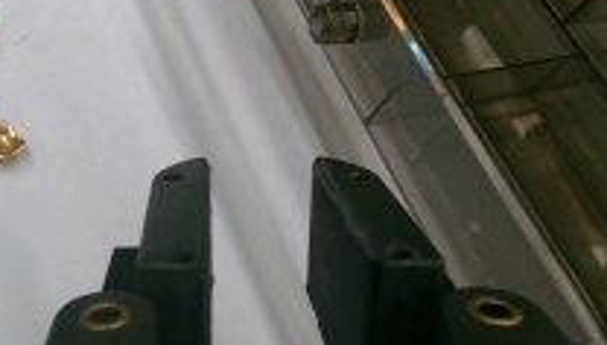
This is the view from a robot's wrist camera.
- Need depth of pixel x=164, y=282 from the camera. In mm, please.
- 72mm
- As seen in the photo, which lies farther from the camera: pixel x=316, y=80 or pixel x=1, y=162?
- pixel x=316, y=80
- What's the distance from my viewpoint to pixel x=302, y=100? In mm, please.
- 223mm
- i need the depth for pixel x=214, y=42
In mm, please.
- 220mm
